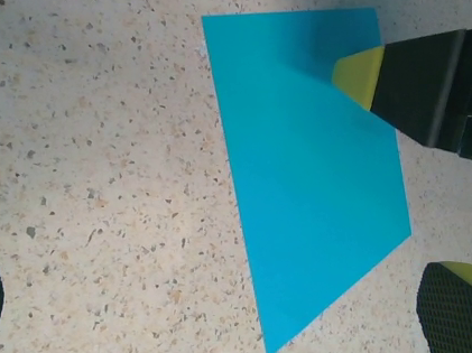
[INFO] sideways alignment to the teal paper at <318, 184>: 7.1 cm to the right
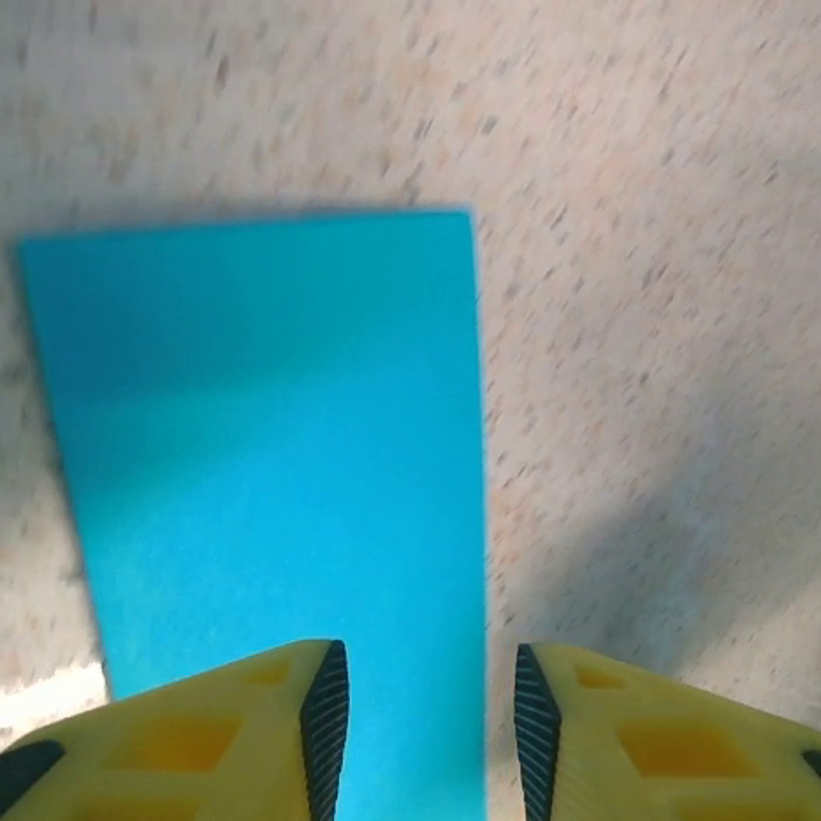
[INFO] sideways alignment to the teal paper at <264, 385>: 3.2 cm to the left
